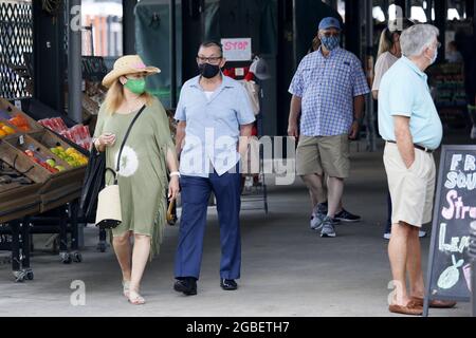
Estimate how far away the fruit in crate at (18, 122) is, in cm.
1201.6
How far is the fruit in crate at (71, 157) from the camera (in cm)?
1197.7
